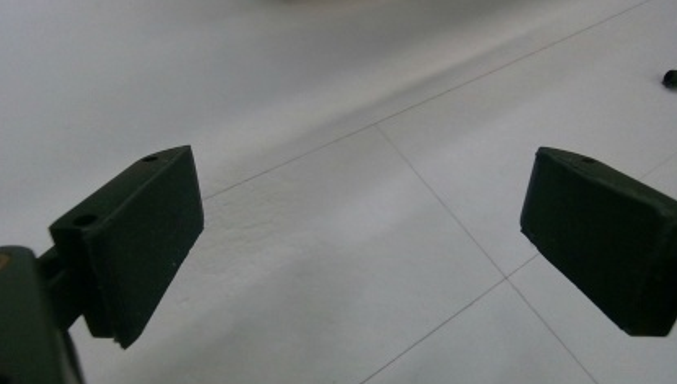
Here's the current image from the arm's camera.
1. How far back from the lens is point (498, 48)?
about 21.9 cm
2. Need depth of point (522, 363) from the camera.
about 12.6 cm
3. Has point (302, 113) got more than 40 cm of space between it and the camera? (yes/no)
no
